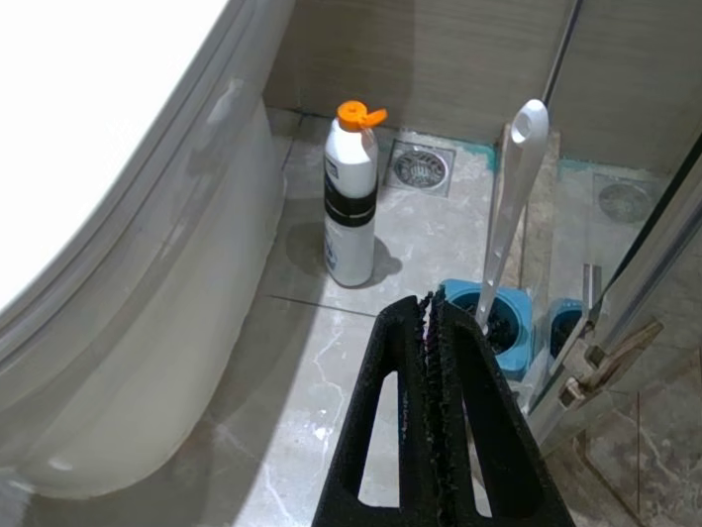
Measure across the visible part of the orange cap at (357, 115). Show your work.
Real span ≈ 5.2 cm
Edges: (338, 115), (386, 115)
Span in pixels = 386 − 338 = 48 px
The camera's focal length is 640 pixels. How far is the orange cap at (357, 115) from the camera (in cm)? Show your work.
Distance from the camera = focal length × real span ÷ span in pixels = 640 × 5.2 ÷ 48 = 69.3 cm
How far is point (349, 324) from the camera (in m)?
0.807
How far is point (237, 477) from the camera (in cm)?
70.6
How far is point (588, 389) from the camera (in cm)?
48.8
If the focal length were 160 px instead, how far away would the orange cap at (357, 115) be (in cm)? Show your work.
Distance from the camera = focal length × real span ÷ span in pixels = 160 × 5.2 ÷ 48 = 17.3 cm
